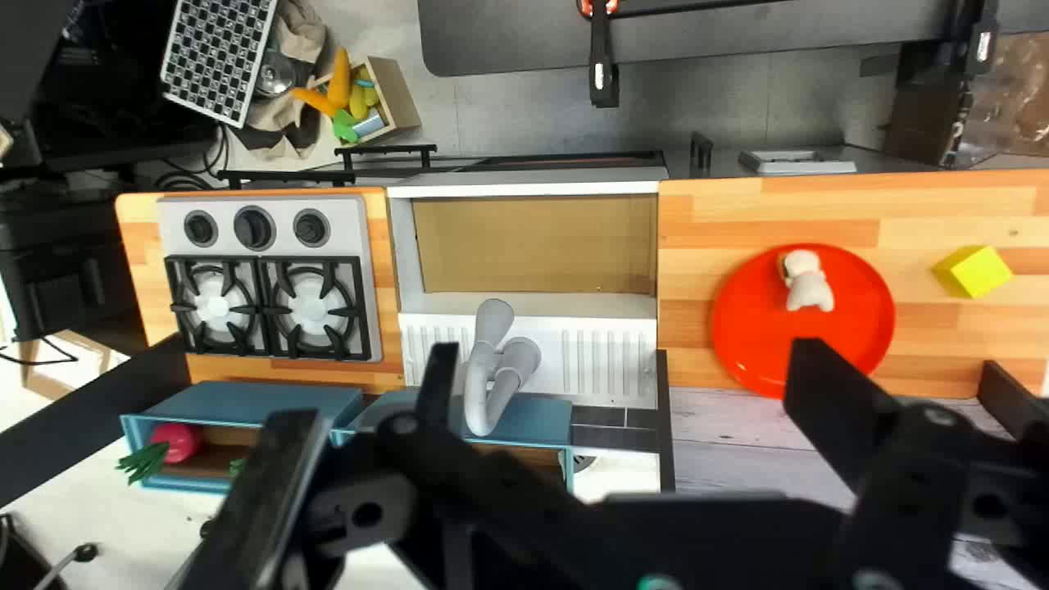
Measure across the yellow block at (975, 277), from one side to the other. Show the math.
True size: about 5.2 cm
Opposite edges: (958, 249), (986, 294)
Apparent size = sqrt((986 - 958)^2 + (294 - 249)^2) = 53 px
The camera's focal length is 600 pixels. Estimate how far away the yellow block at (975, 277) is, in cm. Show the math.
Depth = focal length * true size / apparent size = 600 * 5.2 / 53 = 58.9 cm
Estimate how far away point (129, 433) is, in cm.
77.2
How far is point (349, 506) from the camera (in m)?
0.111
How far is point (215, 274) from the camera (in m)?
0.818
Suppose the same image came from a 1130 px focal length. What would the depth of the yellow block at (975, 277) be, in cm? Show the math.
Depth = focal length * true size / apparent size = 1130 * 5.2 / 53 = 110.9 cm
